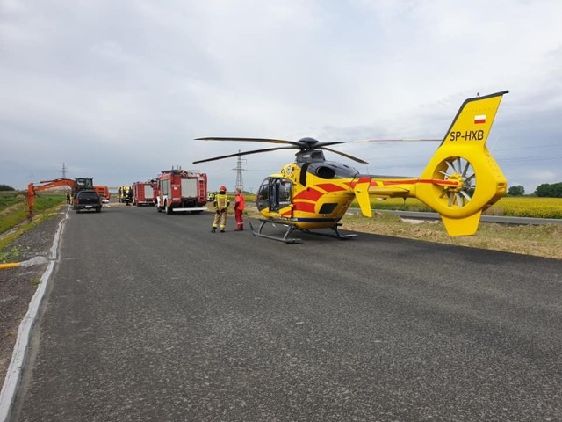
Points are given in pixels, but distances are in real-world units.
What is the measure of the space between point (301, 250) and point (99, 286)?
539cm

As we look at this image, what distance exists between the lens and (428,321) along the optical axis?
473 centimetres

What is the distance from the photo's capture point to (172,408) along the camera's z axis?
2.91 meters

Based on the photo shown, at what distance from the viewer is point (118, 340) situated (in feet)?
14.0

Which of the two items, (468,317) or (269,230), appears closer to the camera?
(468,317)

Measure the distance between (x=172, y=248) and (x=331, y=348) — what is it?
799 centimetres

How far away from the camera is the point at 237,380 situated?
3.34 meters

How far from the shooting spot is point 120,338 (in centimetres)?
432

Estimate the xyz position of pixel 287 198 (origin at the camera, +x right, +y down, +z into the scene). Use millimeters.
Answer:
(220, -426, 12805)

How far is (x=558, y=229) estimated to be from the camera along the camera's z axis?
17891 mm

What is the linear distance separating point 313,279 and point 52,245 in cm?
906

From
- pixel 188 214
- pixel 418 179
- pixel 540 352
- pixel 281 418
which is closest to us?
pixel 281 418

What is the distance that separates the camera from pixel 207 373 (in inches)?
137

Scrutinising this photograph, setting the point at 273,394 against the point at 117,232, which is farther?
the point at 117,232

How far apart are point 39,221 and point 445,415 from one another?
27458 millimetres

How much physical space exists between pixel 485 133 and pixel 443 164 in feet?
3.60

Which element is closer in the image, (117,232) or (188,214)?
(117,232)

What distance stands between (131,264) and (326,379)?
6655mm

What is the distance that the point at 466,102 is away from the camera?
827 centimetres

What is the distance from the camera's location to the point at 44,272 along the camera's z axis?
782cm

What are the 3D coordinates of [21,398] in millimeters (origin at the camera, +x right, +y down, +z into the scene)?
(-2073, 1498, 3059)

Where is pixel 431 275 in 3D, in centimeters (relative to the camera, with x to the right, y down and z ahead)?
(282, 121, 718)

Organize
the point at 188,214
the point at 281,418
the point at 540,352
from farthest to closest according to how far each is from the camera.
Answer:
1. the point at 188,214
2. the point at 540,352
3. the point at 281,418
